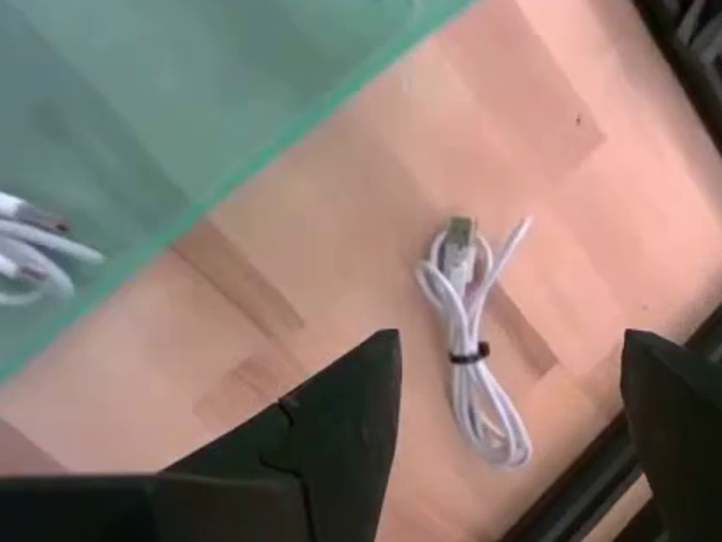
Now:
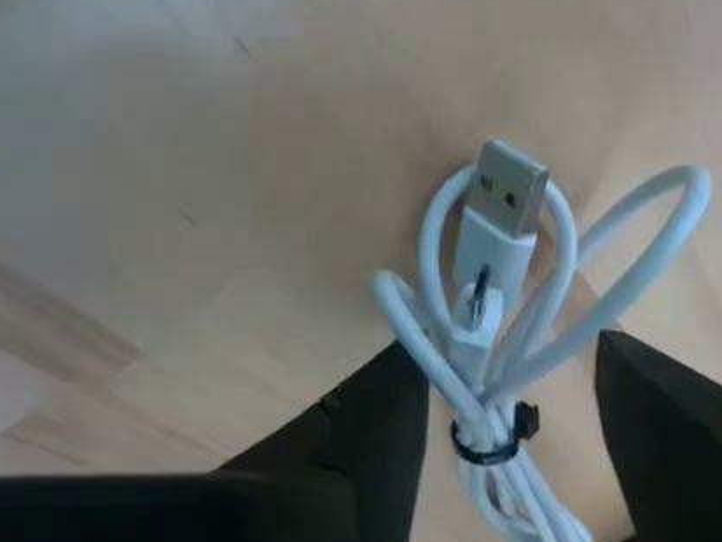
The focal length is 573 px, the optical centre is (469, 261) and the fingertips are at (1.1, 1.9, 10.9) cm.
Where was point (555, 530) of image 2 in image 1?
[515, 433]
